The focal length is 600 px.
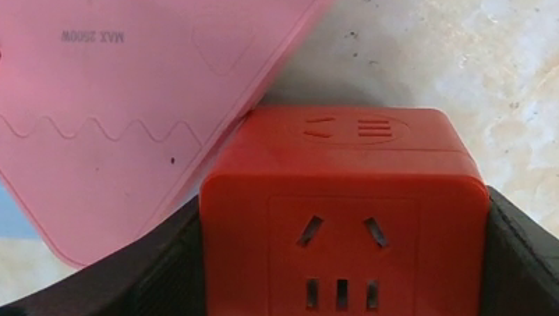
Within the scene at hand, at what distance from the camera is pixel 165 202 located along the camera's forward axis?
0.540ft

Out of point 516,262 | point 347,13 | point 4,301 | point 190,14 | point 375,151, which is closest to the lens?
point 516,262

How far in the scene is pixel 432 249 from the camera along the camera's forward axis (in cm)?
12.2

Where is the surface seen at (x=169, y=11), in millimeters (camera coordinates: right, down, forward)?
(-27, -37, 154)

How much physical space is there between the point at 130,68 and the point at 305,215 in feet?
0.21

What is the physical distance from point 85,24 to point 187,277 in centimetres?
7.7

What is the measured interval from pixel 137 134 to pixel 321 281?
0.212ft

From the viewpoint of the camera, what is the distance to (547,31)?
0.20m

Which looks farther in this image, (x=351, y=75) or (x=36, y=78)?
(x=351, y=75)

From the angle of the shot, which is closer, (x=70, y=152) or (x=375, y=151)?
(x=375, y=151)

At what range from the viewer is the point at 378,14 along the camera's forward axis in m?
0.20

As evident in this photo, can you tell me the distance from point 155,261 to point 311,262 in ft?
0.12

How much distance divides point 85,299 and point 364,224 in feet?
0.18

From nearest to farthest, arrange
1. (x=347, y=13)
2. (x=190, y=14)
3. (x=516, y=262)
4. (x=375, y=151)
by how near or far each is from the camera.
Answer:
(x=516, y=262)
(x=375, y=151)
(x=190, y=14)
(x=347, y=13)

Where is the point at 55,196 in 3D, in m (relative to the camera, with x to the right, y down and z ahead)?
(-0.058, 0.010, 0.166)

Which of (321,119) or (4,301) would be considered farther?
(4,301)

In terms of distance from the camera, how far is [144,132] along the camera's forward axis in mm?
160

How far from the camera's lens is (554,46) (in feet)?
0.65

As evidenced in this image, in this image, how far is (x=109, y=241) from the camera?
0.554ft

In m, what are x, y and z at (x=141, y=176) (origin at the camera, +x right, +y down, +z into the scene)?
(-0.035, 0.004, 0.163)

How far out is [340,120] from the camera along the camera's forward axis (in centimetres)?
15.9

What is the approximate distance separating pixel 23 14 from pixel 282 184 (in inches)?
3.34

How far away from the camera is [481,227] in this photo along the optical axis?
0.12 metres
